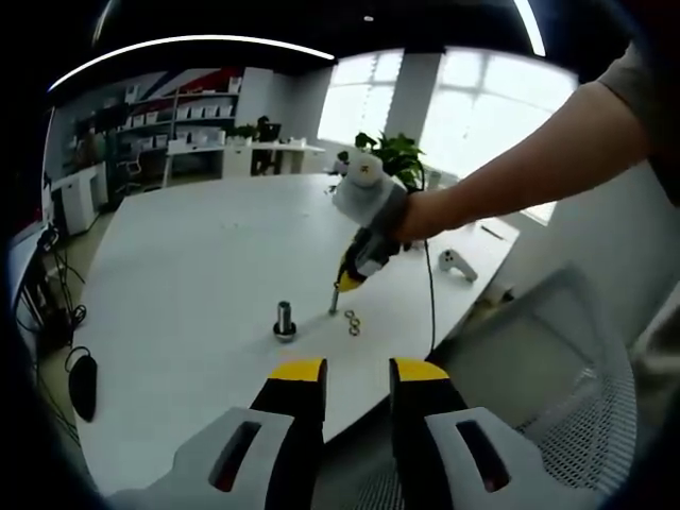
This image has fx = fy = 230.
Distance of the spot at pixel <305, 259> from the lens?
1: 0.93 meters
2: 2.93 meters
3: 1.65 meters
4: 0.52 meters
Answer: 4: 0.52 meters
What's the range from the camera to the spot at pixel <325, 255>?
1: 0.17 meters
2: 0.09 meters
3: 0.56 meters
4: 0.31 meters
Answer: 3: 0.56 meters
Which of the spot at pixel <254, 132> and the spot at pixel <449, 83> is at the front, depth-wise?
1: the spot at pixel <449, 83>
2: the spot at pixel <254, 132>
Answer: 1: the spot at pixel <449, 83>
Camera distance of the spot at pixel <181, 162>?
1: 3.54 meters
2: 5.94 meters
3: 16.67 meters
4: 9.95 meters
Answer: 1: 3.54 meters
